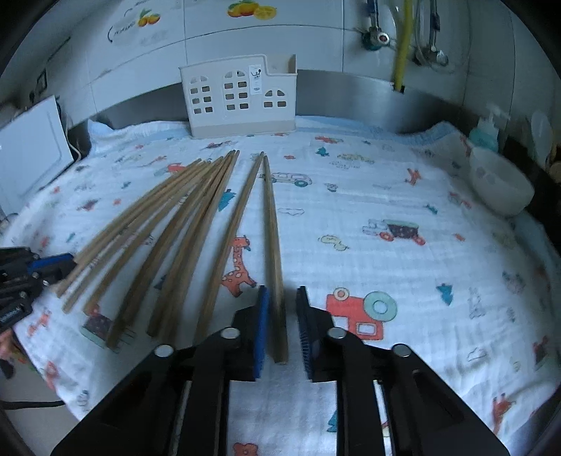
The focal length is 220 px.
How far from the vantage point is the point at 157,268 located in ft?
0.466

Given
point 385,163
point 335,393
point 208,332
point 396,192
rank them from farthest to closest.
1. point 385,163
2. point 396,192
3. point 208,332
4. point 335,393

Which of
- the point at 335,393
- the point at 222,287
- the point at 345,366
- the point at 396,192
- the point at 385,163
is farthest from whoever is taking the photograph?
the point at 385,163

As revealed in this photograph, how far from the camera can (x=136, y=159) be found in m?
0.305

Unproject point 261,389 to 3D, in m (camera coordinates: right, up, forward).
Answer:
(-0.009, -0.076, 0.089)

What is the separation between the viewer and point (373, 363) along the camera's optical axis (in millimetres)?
64

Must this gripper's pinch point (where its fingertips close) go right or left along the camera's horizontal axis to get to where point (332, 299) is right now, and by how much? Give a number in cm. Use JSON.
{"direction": "right", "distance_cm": 3.1}

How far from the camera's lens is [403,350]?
0.062 meters

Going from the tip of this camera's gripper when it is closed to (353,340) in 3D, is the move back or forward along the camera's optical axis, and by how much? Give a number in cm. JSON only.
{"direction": "back", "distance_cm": 5.8}

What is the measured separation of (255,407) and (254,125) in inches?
14.44

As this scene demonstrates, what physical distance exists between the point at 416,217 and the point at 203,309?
7.79 inches

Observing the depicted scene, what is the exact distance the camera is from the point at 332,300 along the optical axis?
0.125m

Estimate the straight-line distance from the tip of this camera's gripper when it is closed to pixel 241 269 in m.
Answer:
0.035

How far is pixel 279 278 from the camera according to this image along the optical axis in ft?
0.439

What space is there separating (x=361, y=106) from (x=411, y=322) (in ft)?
1.372

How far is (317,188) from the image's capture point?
0.688ft

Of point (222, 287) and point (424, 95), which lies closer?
point (222, 287)

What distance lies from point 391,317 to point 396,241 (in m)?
0.069

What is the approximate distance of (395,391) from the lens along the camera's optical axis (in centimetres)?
4.9

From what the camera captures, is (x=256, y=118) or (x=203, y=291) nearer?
(x=203, y=291)

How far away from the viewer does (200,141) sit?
0.329 meters

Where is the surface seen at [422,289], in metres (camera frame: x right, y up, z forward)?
(0.100, -0.036, 0.125)

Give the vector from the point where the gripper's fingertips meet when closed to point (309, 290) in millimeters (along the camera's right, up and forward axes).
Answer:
(18, 4, 2)

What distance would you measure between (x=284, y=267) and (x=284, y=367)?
2.61 inches

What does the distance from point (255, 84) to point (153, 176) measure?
206mm

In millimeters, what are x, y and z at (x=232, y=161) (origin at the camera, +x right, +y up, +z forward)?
(-56, 91, 241)

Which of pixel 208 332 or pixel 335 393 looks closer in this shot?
pixel 335 393
